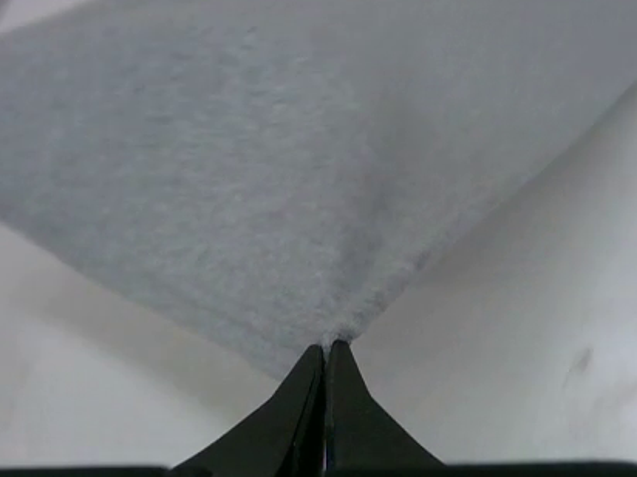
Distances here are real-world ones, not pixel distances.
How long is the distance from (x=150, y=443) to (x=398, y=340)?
20.1 cm

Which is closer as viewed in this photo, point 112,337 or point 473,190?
point 473,190

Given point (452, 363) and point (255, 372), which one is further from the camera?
point (255, 372)

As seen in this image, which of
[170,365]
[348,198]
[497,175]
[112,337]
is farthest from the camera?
[112,337]

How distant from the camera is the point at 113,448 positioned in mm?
457

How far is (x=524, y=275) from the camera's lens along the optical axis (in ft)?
1.279

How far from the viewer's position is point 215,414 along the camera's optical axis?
0.436 meters

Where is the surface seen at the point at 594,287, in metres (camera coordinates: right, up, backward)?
(0.172, -0.031, -0.369)

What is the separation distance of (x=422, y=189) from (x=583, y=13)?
19.7 cm

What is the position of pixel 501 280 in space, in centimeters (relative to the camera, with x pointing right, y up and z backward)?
(12.1, -2.8, -39.5)

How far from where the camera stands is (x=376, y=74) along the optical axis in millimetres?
403

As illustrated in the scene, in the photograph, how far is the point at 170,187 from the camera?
1.200 feet

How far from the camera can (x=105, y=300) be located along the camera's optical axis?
0.519 metres

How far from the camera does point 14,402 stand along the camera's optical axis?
1.681ft

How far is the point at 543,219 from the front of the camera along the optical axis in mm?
400

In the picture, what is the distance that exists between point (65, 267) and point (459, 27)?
0.389 m

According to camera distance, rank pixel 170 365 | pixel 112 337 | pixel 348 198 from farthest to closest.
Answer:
pixel 112 337
pixel 170 365
pixel 348 198

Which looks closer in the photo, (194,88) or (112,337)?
(194,88)

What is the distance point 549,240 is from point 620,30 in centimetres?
16.1

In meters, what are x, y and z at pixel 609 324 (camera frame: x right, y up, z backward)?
(0.177, -0.052, -0.357)

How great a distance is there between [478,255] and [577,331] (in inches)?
3.21

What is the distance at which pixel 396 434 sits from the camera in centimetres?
8.9

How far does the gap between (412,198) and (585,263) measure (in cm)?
12.4
